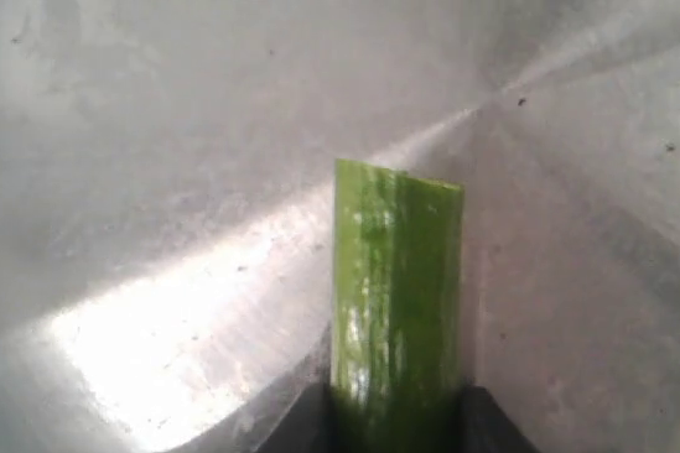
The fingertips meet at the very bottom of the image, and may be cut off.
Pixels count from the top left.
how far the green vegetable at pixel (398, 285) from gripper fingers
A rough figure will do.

3 cm

